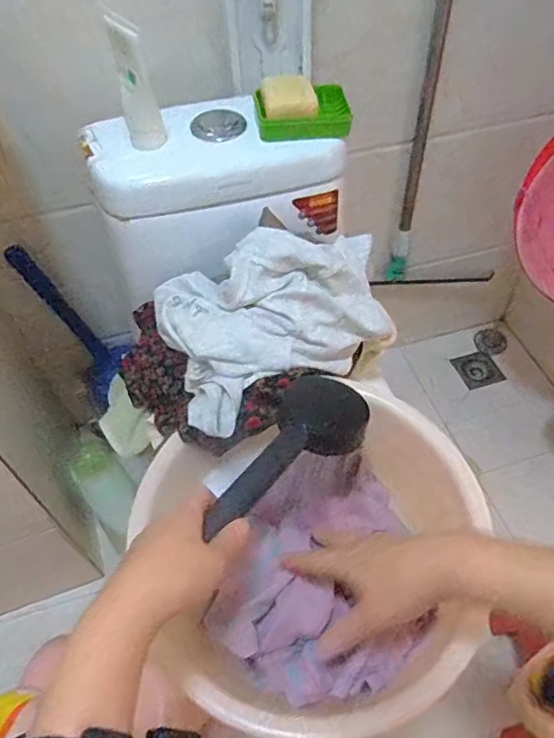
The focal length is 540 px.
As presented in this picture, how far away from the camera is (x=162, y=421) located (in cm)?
68.8

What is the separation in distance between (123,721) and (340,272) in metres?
0.477

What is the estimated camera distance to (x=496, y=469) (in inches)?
47.48

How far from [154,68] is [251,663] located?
749mm

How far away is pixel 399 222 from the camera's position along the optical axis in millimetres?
1074

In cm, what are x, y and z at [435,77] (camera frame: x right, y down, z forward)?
(25.3, -46.6, 86.8)

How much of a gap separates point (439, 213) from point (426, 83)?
271 millimetres

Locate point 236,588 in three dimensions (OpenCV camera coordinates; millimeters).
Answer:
(-41, 220, 546)

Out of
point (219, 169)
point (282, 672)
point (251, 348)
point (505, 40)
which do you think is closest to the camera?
point (282, 672)

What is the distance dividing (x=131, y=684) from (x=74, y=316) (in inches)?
30.01

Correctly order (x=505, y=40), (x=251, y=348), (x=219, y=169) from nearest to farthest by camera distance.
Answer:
1. (x=251, y=348)
2. (x=219, y=169)
3. (x=505, y=40)

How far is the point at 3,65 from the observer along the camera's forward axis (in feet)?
2.329

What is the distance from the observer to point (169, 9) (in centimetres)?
70.6

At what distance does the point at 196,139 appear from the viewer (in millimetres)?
677

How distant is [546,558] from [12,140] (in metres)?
0.820

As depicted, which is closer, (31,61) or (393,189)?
(31,61)

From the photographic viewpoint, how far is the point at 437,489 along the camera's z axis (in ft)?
1.988

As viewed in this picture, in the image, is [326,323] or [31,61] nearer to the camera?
[326,323]

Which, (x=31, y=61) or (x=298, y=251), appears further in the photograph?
(x=31, y=61)

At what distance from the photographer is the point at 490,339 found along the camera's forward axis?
144.0cm

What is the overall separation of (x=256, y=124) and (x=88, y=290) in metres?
0.436

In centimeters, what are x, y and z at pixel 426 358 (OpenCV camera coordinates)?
(37.6, -2.7, 136.2)

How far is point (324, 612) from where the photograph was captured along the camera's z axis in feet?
1.687
